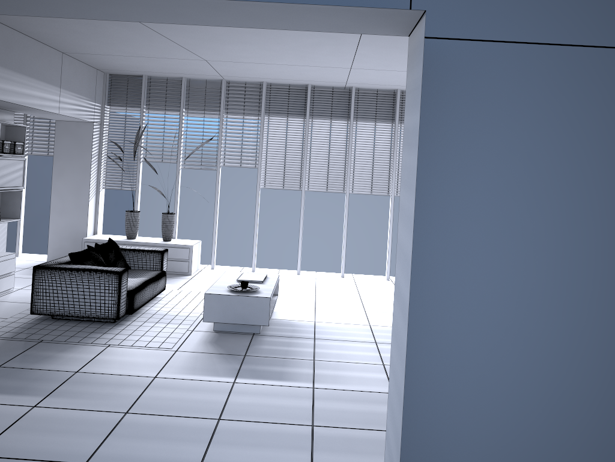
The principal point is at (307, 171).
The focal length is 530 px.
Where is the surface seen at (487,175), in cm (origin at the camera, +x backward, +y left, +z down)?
(-226, -77, 2)

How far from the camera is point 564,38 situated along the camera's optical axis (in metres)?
2.26

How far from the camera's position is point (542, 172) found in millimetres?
2260

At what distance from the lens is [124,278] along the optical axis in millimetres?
5277

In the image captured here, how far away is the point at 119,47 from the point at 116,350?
3786 millimetres

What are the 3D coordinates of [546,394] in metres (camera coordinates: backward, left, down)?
(-2.25, -1.02, 0.95)

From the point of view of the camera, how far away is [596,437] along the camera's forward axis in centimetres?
225

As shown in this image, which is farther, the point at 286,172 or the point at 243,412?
the point at 286,172

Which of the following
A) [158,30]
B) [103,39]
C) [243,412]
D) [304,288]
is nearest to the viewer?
[243,412]

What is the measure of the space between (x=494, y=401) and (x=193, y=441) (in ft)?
5.92

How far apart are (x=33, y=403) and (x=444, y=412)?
2726mm

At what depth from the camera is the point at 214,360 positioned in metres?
4.45

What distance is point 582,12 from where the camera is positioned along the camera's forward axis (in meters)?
2.26

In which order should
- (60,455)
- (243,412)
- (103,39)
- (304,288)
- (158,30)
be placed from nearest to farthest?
(60,455)
(243,412)
(158,30)
(103,39)
(304,288)

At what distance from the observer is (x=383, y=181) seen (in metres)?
8.57

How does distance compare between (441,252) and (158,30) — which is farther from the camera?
(158,30)

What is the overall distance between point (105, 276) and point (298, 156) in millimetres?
4079

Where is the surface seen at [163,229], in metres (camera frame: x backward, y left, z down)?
(-8.13, 2.21, 0.88)

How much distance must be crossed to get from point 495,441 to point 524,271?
0.73 m

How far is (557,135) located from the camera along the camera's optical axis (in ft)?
7.41

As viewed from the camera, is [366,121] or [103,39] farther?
[366,121]

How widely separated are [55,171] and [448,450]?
7.64 meters

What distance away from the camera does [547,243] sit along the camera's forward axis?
2.26m
